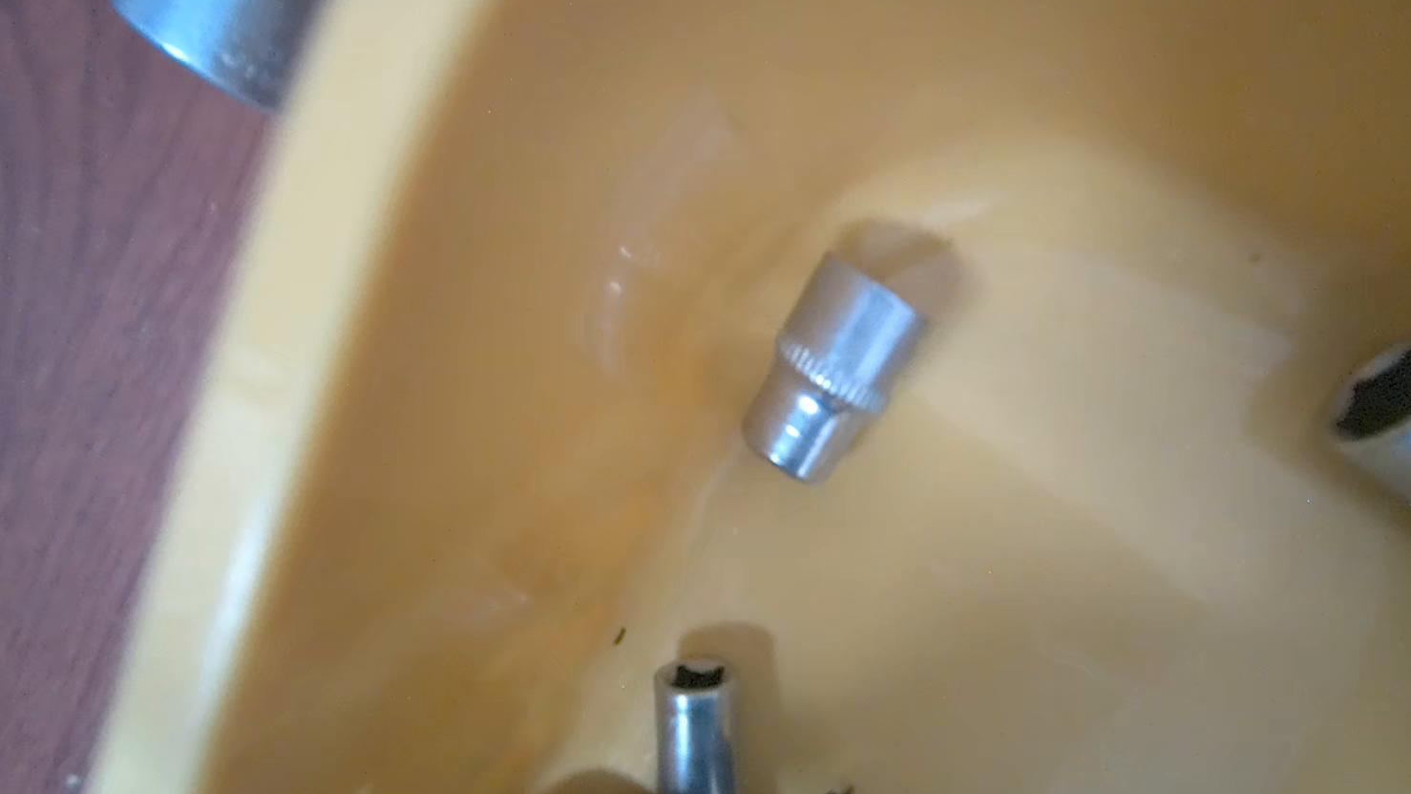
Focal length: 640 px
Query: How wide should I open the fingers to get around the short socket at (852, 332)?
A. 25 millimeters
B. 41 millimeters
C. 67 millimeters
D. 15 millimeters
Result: D. 15 millimeters
